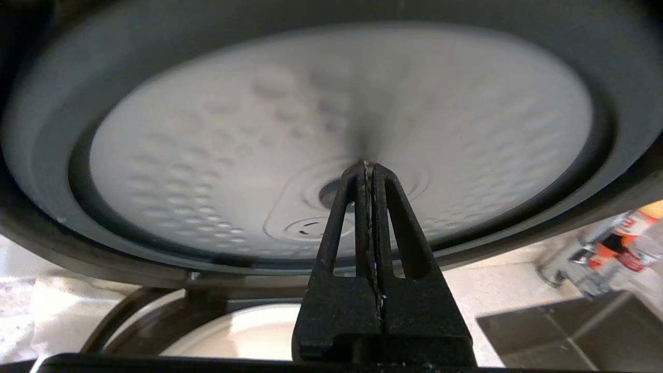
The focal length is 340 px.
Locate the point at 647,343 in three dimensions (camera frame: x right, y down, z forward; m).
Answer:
(0.691, 0.335, 0.737)

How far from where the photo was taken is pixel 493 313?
1.872 feet

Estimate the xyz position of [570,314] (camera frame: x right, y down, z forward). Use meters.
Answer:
(0.527, 0.274, 0.741)

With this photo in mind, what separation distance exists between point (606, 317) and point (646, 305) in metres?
0.087

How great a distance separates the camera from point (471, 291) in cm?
58.5

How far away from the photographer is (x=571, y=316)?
29.41 inches

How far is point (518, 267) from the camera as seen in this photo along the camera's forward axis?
2.231 ft

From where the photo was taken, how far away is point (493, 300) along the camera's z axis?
23.22 inches

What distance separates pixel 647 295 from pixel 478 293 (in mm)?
460

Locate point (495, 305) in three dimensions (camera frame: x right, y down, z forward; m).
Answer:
(0.282, 0.199, 0.580)

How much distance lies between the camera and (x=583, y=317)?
788mm

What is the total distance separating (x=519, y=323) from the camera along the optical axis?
64.8 cm

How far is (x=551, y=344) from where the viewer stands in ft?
2.698

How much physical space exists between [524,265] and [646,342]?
35.0cm

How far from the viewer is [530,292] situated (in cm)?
63.3
